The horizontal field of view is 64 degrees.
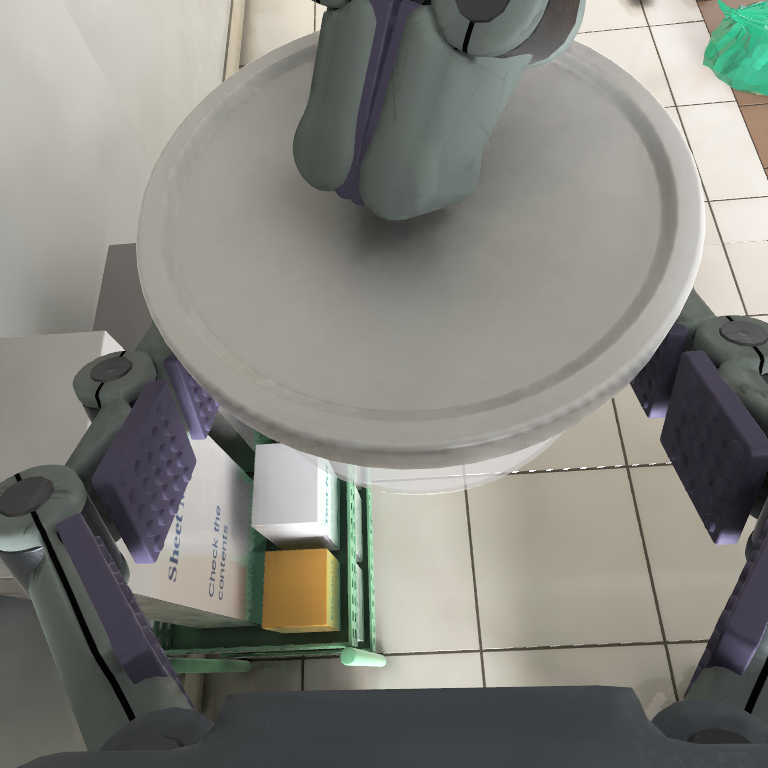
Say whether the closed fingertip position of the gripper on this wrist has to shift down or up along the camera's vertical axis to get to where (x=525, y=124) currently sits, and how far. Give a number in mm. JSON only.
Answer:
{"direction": "up", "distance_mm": 40}

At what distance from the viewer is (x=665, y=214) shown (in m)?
0.106

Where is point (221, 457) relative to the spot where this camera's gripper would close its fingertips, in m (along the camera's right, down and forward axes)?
(-0.176, 0.088, 0.490)

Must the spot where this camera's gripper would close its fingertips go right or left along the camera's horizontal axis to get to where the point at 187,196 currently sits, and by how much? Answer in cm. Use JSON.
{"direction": "left", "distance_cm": 4.6}

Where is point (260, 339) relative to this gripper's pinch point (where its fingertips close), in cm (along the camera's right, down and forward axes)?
(-2.8, 0.4, -3.6)

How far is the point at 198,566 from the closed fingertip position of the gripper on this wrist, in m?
0.477

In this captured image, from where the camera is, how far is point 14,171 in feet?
1.815

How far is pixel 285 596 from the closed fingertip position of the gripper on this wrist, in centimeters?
58.1

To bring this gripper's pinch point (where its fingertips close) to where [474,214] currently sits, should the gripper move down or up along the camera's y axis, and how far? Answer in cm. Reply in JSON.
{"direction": "up", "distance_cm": 1.9}

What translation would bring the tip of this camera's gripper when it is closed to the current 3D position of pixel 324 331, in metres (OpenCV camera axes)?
(-0.018, 0.003, -0.037)

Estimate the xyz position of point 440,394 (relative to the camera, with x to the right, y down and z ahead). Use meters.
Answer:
(0.009, 0.002, 0.095)

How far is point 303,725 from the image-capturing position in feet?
0.174

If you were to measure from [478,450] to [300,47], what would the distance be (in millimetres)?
99

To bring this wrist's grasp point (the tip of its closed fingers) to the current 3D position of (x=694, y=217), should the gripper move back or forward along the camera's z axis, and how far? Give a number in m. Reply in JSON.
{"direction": "back", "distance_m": 0.035}

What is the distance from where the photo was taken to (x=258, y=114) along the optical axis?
127mm

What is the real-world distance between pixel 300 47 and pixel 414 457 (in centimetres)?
9.7

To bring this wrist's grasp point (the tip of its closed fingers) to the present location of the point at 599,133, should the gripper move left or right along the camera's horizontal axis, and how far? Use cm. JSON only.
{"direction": "right", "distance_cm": 3.4}

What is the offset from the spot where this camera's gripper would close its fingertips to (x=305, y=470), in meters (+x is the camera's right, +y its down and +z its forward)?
(-0.092, 0.104, 0.512)

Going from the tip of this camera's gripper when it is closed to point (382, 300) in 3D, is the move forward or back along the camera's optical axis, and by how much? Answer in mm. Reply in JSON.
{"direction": "back", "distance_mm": 35}

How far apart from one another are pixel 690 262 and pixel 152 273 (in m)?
0.092
